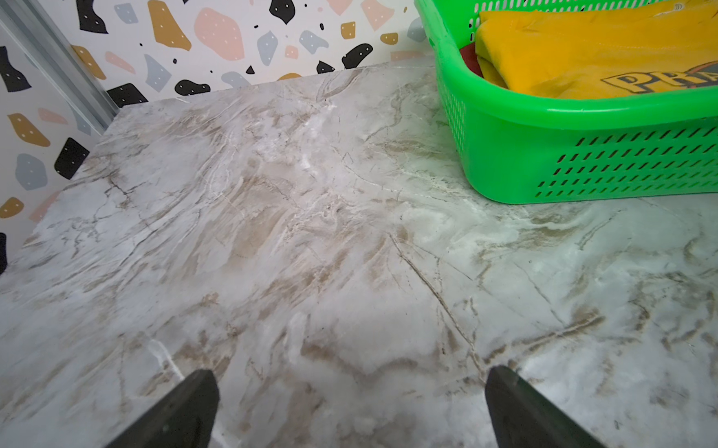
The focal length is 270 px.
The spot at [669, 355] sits 15.0cm from the camera.
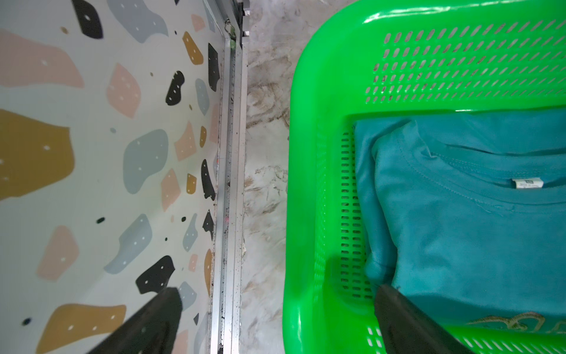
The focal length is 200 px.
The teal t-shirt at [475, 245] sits 16.4cm from the camera.
